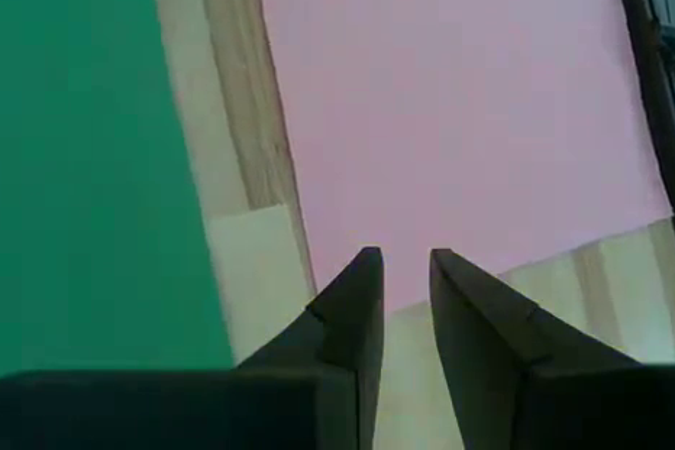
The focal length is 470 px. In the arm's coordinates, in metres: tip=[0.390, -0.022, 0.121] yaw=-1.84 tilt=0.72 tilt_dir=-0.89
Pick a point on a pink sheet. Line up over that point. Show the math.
Pink sheet: pixel (449, 103)
Where the gripper would land: (267, 279)
Offset right in the picture: about 0.107 m
Offset up in the picture: about 0.106 m
Picture right, in the arm's axes = (cos(yaw), sin(yaw)) = (cos(-1.84), sin(-1.84)) = (-0.266, -0.964)
Picture up, in the arm's axes = (-sin(yaw), cos(yaw)) = (0.964, -0.266)
Move = offset right * picture right + offset up * picture up = 0.107 * (-0.266, -0.964) + 0.106 * (0.964, -0.266) = (0.074, -0.131) m
Target = tip + move = (0.390, -0.022) + (0.074, -0.131) = (0.464, -0.153) m
Distance to move = sqrt(0.074^2 + (-0.131)^2) = 0.150 m
Already lined up (within 0.02 m)? 0.150 >= 0.02, so no
